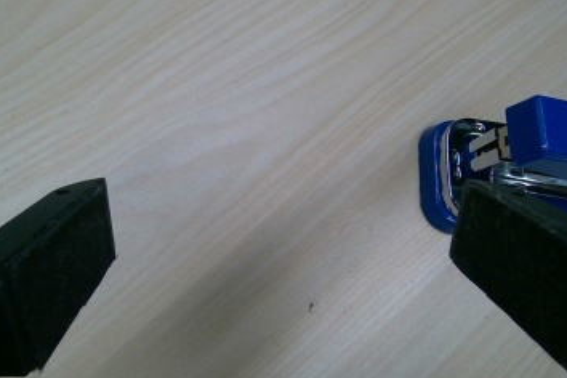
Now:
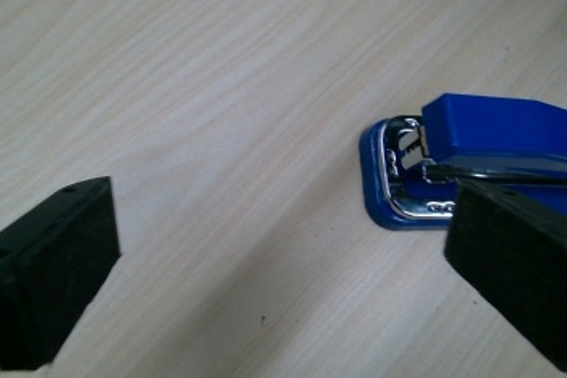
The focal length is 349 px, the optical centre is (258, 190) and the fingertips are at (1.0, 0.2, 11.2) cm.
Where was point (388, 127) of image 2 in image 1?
[453, 129]
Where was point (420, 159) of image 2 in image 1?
[496, 161]
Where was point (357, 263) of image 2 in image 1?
[409, 261]
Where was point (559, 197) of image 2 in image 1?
out of view
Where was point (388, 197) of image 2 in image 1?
[449, 199]
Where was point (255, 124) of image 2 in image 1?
[317, 111]
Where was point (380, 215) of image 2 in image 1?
[436, 216]
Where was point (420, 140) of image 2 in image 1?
[497, 142]
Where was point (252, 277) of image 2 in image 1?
[303, 263]
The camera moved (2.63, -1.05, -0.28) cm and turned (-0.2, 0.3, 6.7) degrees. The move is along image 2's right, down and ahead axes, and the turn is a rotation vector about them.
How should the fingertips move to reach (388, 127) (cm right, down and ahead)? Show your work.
Same point in image 1: (453, 129)
Lens distortion: small
Corrected for the turn = (453, 129) rotated by (0.2, -0.3, -6.7) degrees = (442, 106)
Disparity in x = 442 − 388 = 54 px
Pixels from centre = 442 − 258 = 184 px
Depth = (focal length × move right − pixels from centre × move ahead) / disparity = (349 × 2.63 − 184 × (-0.28)) / 54 = (917.87 − (-51.52)) / 54 = 969.39 / 54 = 18.0 cm
Right of the camera = (x − centre x) × depth / focal length = (388 − 258) × 18.0 / 349 = 6.7 cm
Down from the camera = (y − centre y) × depth / focal length = (127 − 190) × 18.0 / 349 = -3.2 cm
From the fingertips = (right, down, depth) − fingertips = (6.7, -3.2, 18.0) − (1.0, 0.2, 11.2) = (5.7, -3.4, 6.8) cm
Would closing now pinch that exact spot? no
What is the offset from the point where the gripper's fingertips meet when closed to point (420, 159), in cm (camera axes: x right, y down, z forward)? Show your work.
Same point in image 1: (496, 161)
Lens distortion: small
Corrected for the turn = (496, 161) rotated by (0.2, -0.3, -6.7) degrees = (488, 132)
Disparity in x = 488 − 420 = 68 px
Pixels from centre = 488 − 258 = 230 px
Depth = (focal length × move right − pixels from centre × move ahead) / disparity = (349 × 2.63 − 230 × (-0.28)) / 68 = (917.87 − (-64.4)) / 68 = 982.27 / 68 = 14.4 cm
Right of the camera = (x − centre x) × depth / focal length = (420 − 258) × 14.4 / 349 = 6.7 cm
Down from the camera = (y − centre y) × depth / focal length = (159 − 190) × 14.4 / 349 = -1.3 cm
From the fingertips = (right, down, depth) − fingertips = (6.7, -1.3, 14.4) − (1.0, 0.2, 11.2) = (5.7, -1.5, 3.2) cm
Would closing now pinch that exact spot? no
